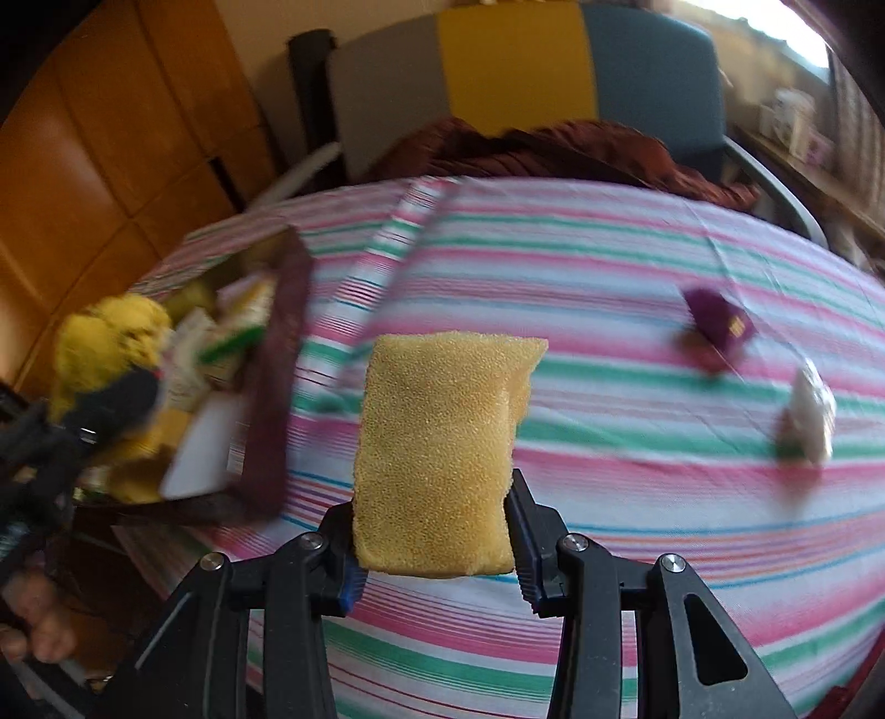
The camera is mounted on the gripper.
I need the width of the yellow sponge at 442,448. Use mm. 41
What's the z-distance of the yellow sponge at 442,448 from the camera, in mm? 85
